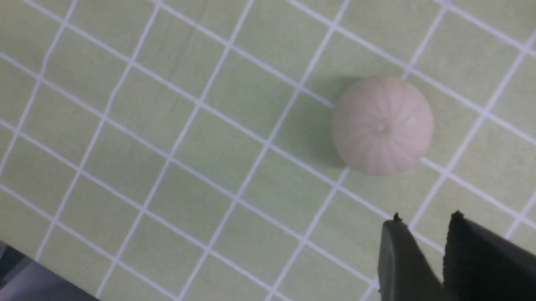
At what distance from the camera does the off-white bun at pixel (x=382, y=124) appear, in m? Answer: It's roughly 0.195 metres from the lens.
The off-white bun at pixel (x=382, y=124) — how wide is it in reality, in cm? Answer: 5.2 centimetres, roughly.
